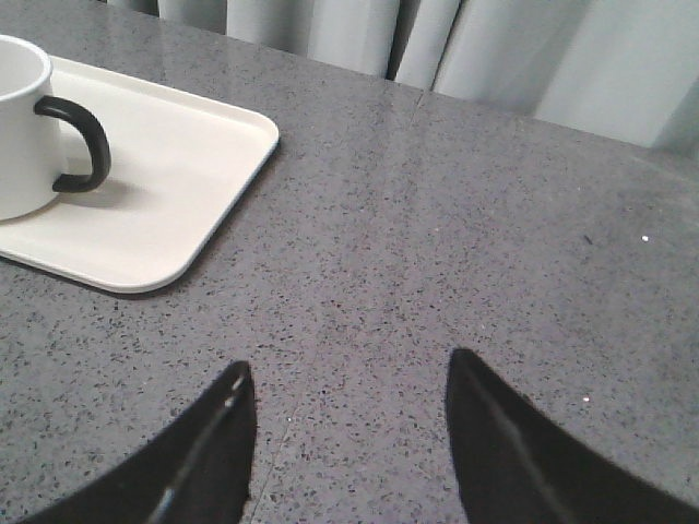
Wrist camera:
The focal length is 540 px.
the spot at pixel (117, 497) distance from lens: 7 centimetres
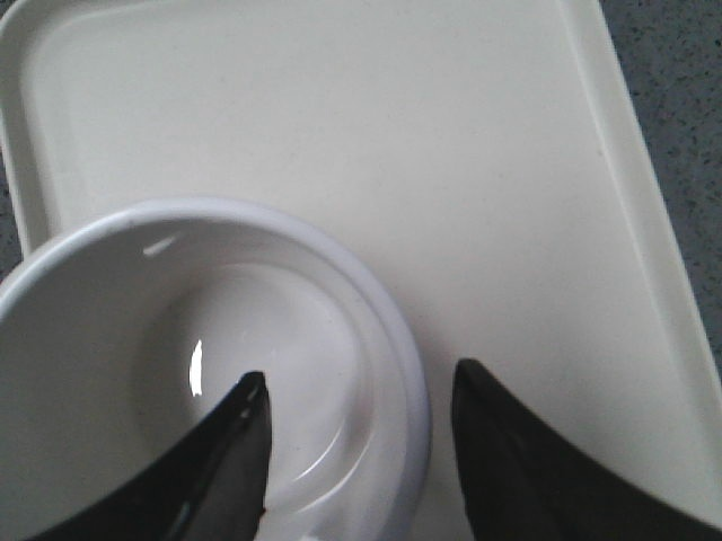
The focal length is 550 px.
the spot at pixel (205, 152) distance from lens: 20 centimetres
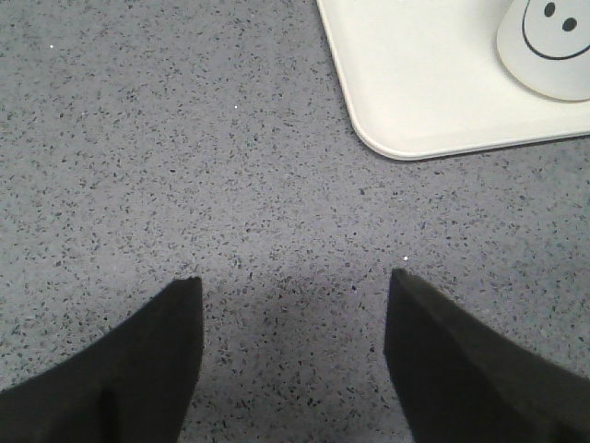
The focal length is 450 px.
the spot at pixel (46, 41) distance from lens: 31 centimetres
